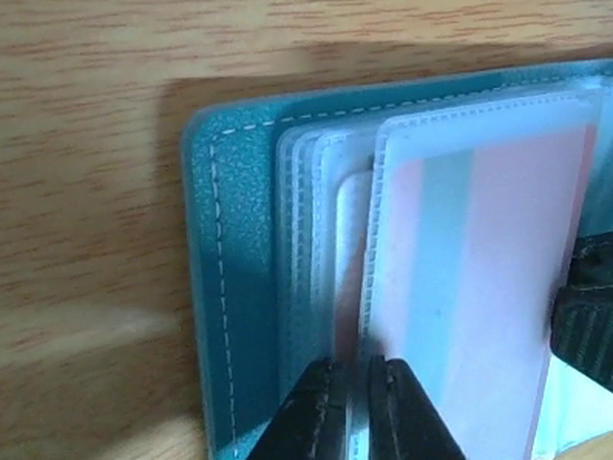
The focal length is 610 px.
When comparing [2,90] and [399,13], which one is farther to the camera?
[399,13]

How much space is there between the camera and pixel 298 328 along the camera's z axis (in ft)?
0.297

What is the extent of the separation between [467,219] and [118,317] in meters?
0.054

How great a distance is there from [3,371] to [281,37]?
5.7 centimetres

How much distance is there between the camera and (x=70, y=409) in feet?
0.293

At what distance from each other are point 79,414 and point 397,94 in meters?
0.067

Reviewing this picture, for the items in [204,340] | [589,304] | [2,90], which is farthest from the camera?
[589,304]

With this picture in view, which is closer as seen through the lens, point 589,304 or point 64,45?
point 64,45

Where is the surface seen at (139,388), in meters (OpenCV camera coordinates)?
(-0.024, 0.023, 0.094)

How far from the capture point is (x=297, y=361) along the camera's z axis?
0.093 meters

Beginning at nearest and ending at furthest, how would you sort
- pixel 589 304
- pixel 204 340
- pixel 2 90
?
pixel 2 90 → pixel 204 340 → pixel 589 304

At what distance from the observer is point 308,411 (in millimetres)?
77

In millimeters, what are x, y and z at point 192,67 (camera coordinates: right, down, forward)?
(-15, -21, 78)

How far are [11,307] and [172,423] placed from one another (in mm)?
33

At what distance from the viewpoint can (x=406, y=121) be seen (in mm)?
82

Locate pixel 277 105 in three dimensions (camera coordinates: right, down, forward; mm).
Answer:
(-4, -17, 83)

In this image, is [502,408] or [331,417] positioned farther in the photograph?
[502,408]

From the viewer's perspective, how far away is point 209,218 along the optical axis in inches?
3.29

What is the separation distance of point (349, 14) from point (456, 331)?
5.5 cm

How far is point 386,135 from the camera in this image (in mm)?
81

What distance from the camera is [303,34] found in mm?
84

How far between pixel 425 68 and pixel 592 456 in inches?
6.01

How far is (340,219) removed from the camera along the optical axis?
8.4 cm
